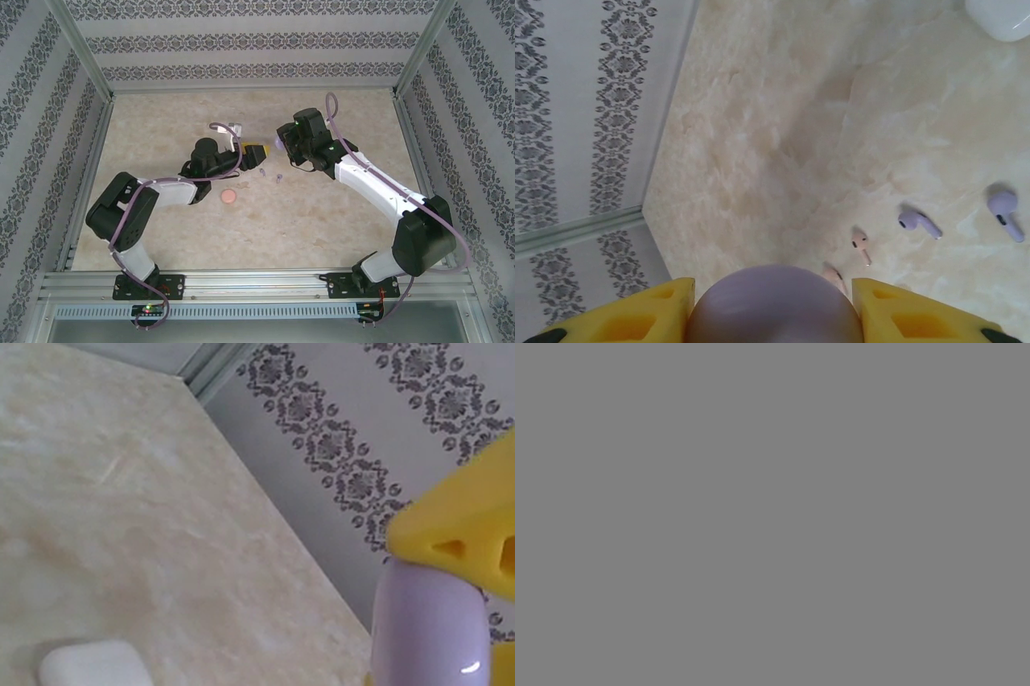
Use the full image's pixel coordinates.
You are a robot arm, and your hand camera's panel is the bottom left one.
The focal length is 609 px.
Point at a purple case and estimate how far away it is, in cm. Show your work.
Position in the image: (432, 664)
Opposite edges: (371, 662), (491, 670)
Size in pixels = √((491 − 371)² + (670 − 662)²) = 120 px
Actual size ≈ 2.3 cm
Distance from the camera = focal length × actual size ÷ size in pixels = 609 × 2.3 ÷ 120 = 11.7 cm
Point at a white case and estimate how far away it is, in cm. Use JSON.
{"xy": [96, 683], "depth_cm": 29.7}
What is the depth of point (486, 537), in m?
0.112
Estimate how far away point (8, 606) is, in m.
0.315
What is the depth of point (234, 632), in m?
0.452
